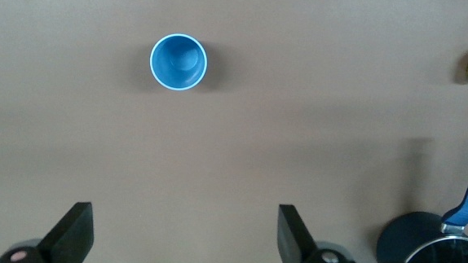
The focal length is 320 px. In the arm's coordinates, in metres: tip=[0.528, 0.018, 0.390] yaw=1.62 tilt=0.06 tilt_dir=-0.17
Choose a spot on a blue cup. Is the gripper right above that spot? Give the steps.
Blue cup: pixel (178, 57)
Going straight down, the gripper lands at: (203, 92)
Gap right in the image ≈ -0.040 m
Gap up in the image ≈ 0.062 m
Image right, in the arm's axes = (cos(yaw), sin(yaw)) = (cos(1.62), sin(1.62)) = (-0.049, 0.999)
Image up, in the arm's axes = (-sin(yaw), cos(yaw)) = (-0.999, -0.049)
Move = gap right × image right + gap up × image up = -0.040 × (-0.049, 0.999) + 0.062 × (-0.999, -0.049) = (-0.060, -0.043) m
New position = tip + move = (0.528, 0.018) + (-0.060, -0.043) = (0.468, -0.025) m
Length of the move = √((-0.060)² + (-0.043)²) = 0.074 m
Lined up (within 0.02 m)? 0.074 ≥ 0.02, so no
